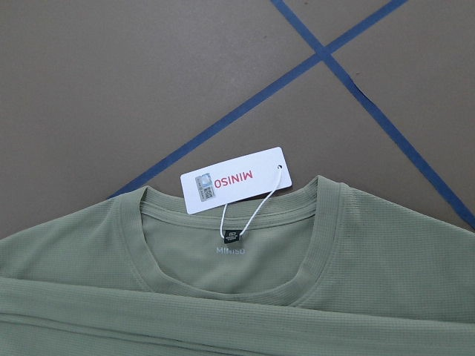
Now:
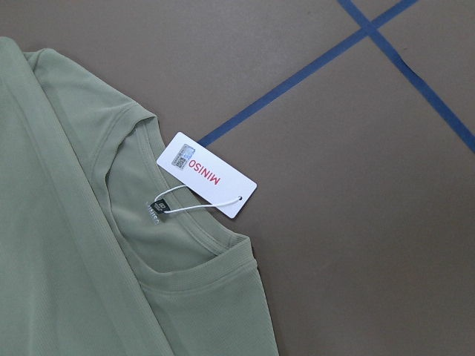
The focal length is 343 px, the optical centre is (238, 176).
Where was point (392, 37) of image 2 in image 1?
[345, 62]
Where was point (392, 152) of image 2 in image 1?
[347, 175]
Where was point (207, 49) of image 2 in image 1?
[165, 71]
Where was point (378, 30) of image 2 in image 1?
[332, 54]
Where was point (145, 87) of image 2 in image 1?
[102, 109]
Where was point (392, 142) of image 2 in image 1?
[347, 165]
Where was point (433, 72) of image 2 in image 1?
[384, 96]
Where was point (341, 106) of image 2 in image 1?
[297, 129]
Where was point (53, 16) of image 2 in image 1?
[6, 36]
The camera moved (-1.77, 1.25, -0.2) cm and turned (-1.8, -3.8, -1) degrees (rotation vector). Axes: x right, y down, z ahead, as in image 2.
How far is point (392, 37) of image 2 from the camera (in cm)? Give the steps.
Same point in image 1: (345, 62)
Lens distortion: small
Without the rotation = (345, 62) rotated by (1.8, 3.8, 1) degrees = (374, 49)
Disparity in x = 374 - 392 = -18 px
Pixels from centre = 374 - 238 = 136 px
Depth = (focal length · move right - pixels from centre · move ahead) / disparity = (343 · (-1.77) - 136 · (-0.2)) / (-18) = (-607.11 - (-27.2)) / (-18) = -579.91 / (-18) = 32.2 cm
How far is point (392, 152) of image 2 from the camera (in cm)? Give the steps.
Same point in image 1: (347, 175)
Lens distortion: small
Without the rotation = (347, 175) rotated by (1.8, 3.8, 1) degrees = (373, 166)
Disparity in x = 373 - 392 = -19 px
Pixels from centre = 373 - 238 = 135 px
Depth = (focal length · move right - pixels from centre · move ahead) / disparity = (343 · (-1.77) - 135 · (-0.2)) / (-19) = (-607.11 - (-27)) / (-19) = -580.11 / (-19) = 30.5 cm
